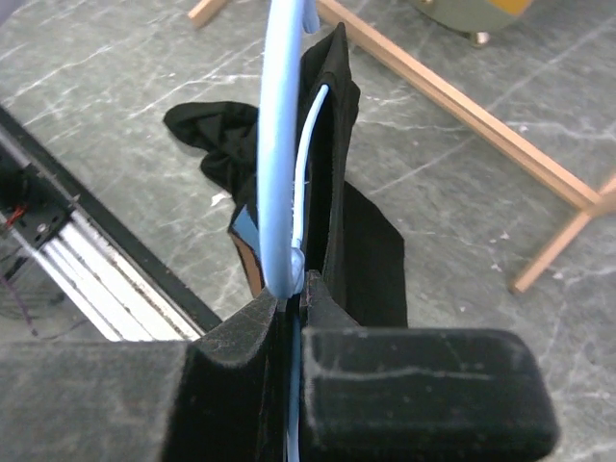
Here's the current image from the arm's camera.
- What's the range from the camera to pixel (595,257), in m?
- Roughly 0.459 m from the viewpoint.
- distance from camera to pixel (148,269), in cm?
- Approximately 53.6 cm.
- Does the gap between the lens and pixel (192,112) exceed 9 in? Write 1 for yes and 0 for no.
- 1
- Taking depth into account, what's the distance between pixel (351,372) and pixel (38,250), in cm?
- Somewhere around 65.5 cm.
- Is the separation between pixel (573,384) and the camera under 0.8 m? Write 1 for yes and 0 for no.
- 1
